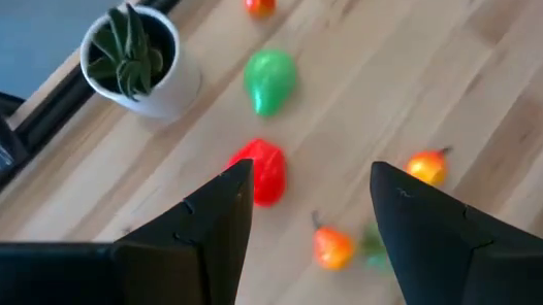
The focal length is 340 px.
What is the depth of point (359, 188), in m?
0.304
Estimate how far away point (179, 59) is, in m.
0.255
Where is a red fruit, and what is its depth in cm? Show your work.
Location: (259, 150)
Edge pixels: (245, 146), (281, 194)
Size in pixels = √((281 − 245)² + (194 − 146)²) = 60 px
Physical size ≈ 5.2 cm
Depth = focal length × physical size ÷ size in pixels = 340 × 5.2 ÷ 60 = 29.5 cm
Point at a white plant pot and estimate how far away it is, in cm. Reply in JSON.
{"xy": [165, 104], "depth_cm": 27.5}
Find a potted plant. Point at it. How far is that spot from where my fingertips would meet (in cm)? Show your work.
Where the fingertips would meet: at (311, 180), depth ≈ 11.0 cm
Potted plant: at (139, 72), depth ≈ 23.9 cm
Ahead = object depth − fingertip depth = 23.9 − 11.0 = 12.9 cm
Right of the fingertips ≈ -11.1 cm
Down from the fingertips ≈ -5.5 cm
Total distance = √(ahead² + right² + down²) = √(12.9² + (-11.1)² + (-5.5)²) = 17.9 cm
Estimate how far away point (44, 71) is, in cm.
122.0
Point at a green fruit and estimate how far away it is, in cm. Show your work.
Location: (270, 69)
Edge pixels: (270, 49), (270, 114)
Size in pixels = 114 − 49 = 65 px
Physical size ≈ 6.1 cm
Depth = focal length × physical size ÷ size in pixels = 340 × 6.1 ÷ 65 = 31.9 cm
